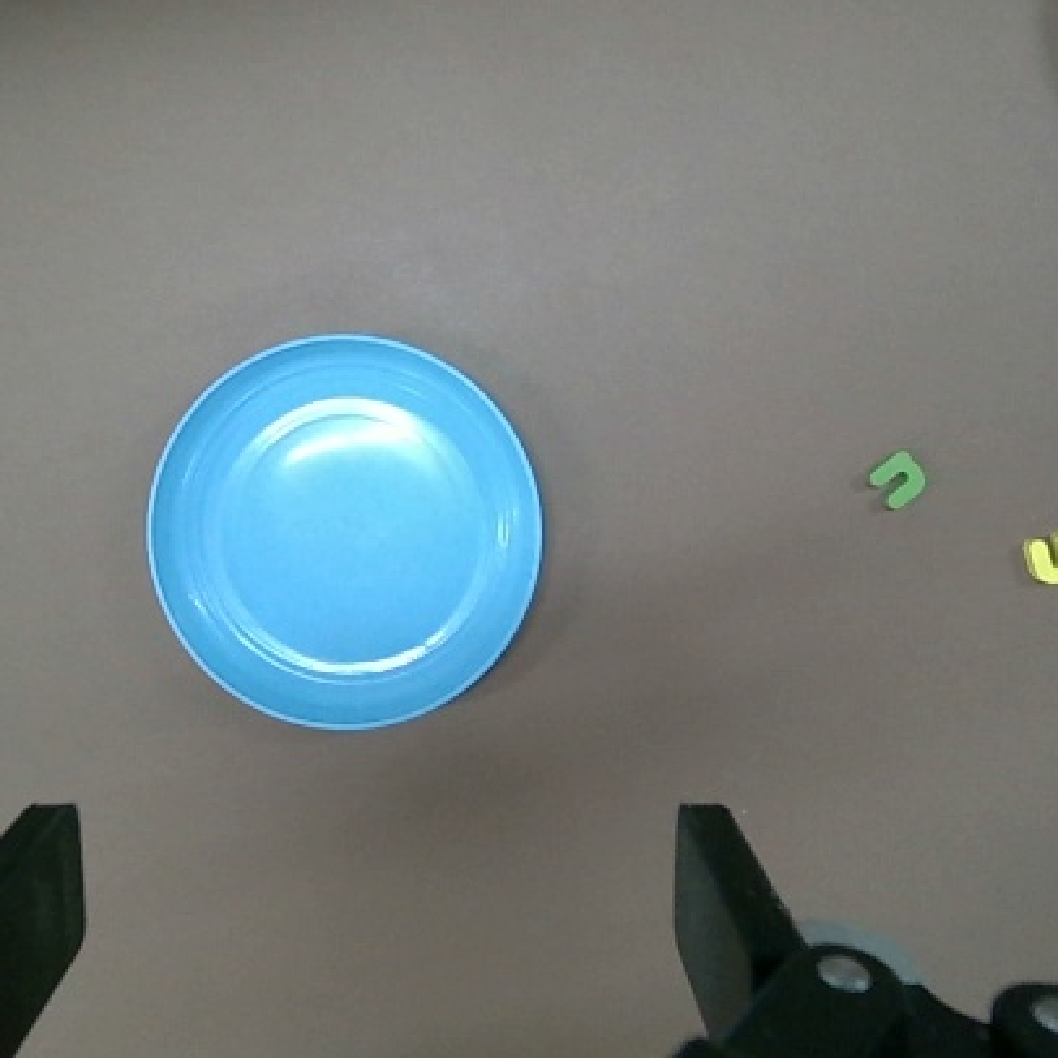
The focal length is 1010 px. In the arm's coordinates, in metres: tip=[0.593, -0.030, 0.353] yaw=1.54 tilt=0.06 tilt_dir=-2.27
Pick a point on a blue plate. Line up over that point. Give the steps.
Blue plate: at (342, 509)
Where the gripper would land: (461, 531)
Offset right in the picture ≈ -0.061 m
Offset up in the picture ≈ 0.012 m
Picture right, in the arm's axes = (cos(yaw), sin(yaw)) = (cos(1.54), sin(1.54)) = (0.031, 1.000)
Picture up, in the arm's axes = (-sin(yaw), cos(yaw)) = (-1.000, 0.031)
Move = offset right * picture right + offset up * picture up = -0.061 * (0.031, 1.000) + 0.012 * (-1.000, 0.031) = (-0.014, -0.061) m
Goal = tip + move = (0.593, -0.030) + (-0.014, -0.061) = (0.579, -0.091) m
Length of the move = sqrt((-0.014)^2 + (-0.061)^2) = 0.063 m
Lined up to begin with (within 0.02 m)? 0.063 >= 0.02, so no
